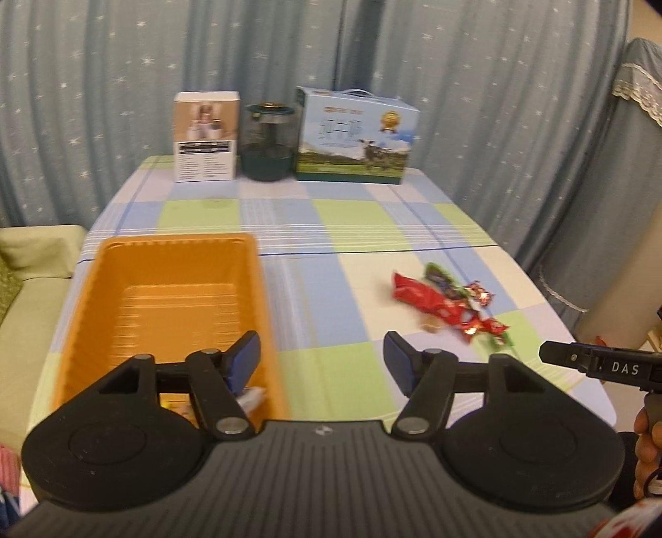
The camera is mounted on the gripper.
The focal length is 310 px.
depth difference (point (128,161) farther than point (229,8)): 199 millimeters
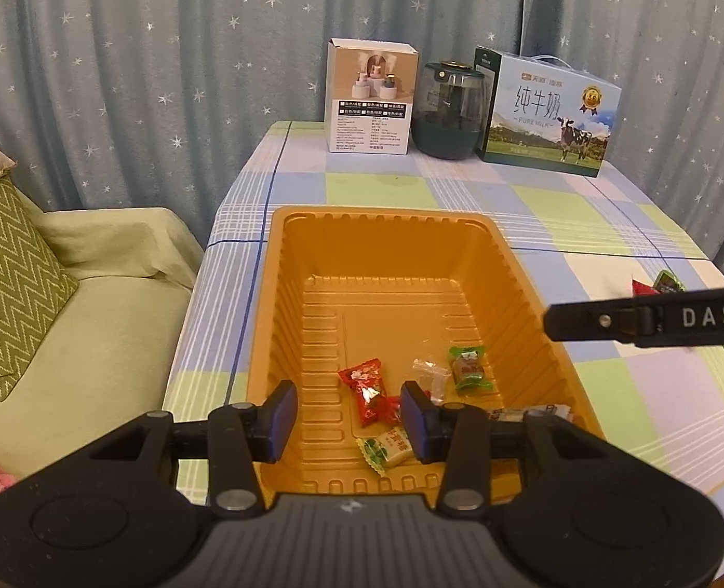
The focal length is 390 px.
depth difference (point (526,194) farther than point (457,475)): 494 millimeters
